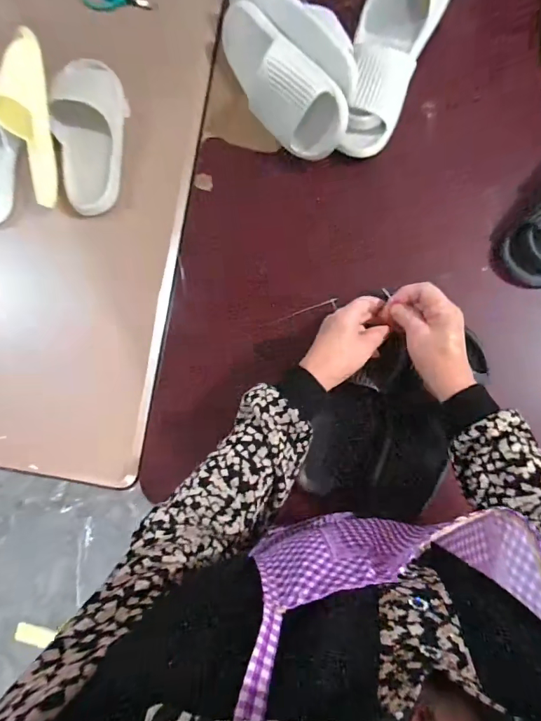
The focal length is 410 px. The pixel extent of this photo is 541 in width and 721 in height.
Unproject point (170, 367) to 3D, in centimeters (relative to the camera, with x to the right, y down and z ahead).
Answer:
(-15.4, 1.1, 63.7)

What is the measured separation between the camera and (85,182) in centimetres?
64.8

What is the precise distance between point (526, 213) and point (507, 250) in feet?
0.166

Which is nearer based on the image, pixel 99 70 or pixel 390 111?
pixel 390 111

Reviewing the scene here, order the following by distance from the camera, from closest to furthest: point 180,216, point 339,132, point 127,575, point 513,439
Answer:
point 127,575, point 513,439, point 339,132, point 180,216

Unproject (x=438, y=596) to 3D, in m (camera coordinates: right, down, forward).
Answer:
(0.107, 0.150, 0.262)

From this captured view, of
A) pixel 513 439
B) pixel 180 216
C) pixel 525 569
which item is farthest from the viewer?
pixel 180 216

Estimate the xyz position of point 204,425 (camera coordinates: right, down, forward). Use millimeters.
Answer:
(-105, 104, 652)

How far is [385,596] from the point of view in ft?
0.853

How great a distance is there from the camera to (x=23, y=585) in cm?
138.1

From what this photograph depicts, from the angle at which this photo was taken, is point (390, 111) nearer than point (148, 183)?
Yes

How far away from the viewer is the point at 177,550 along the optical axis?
318 mm

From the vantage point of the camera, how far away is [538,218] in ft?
1.794

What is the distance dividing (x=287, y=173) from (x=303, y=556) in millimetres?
567

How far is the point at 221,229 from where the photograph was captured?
2.172ft

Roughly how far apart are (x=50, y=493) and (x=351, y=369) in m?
1.322

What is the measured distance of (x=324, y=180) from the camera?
0.663 meters

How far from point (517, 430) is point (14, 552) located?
5.213ft

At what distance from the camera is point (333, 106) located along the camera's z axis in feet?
1.830

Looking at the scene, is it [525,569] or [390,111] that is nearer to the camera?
[525,569]

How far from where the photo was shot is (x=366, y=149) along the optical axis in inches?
24.31

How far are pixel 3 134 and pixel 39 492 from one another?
1126mm

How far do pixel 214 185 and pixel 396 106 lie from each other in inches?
11.74
